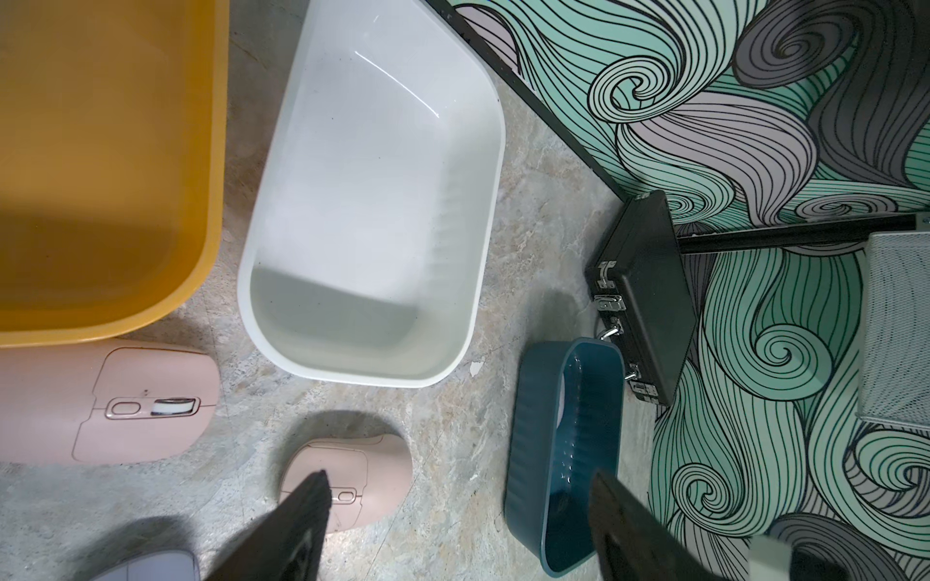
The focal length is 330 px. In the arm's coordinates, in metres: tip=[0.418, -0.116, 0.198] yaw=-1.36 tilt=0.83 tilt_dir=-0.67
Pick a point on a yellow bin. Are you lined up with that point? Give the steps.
Yellow bin: pixel (100, 151)
Going straight down, the gripper lands at: (294, 376)
Offset right in the image ≈ -0.096 m
Offset up in the image ≈ 0.126 m
Image right, in the arm's axes = (cos(yaw), sin(yaw)) = (cos(-1.36), sin(-1.36)) = (0.209, -0.978)
Image up, in the arm's axes = (-sin(yaw), cos(yaw)) = (0.978, 0.209)
Move = offset right × image right + offset up × image up = -0.096 × (0.209, -0.978) + 0.126 × (0.978, 0.209) = (0.103, 0.120) m
New position = tip + move = (0.418, -0.116) + (0.103, 0.120) = (0.521, 0.004) m
Distance to move = √(0.103² + 0.120²) = 0.158 m
Lined up (within 0.02 m)? 0.158 ≥ 0.02, so no
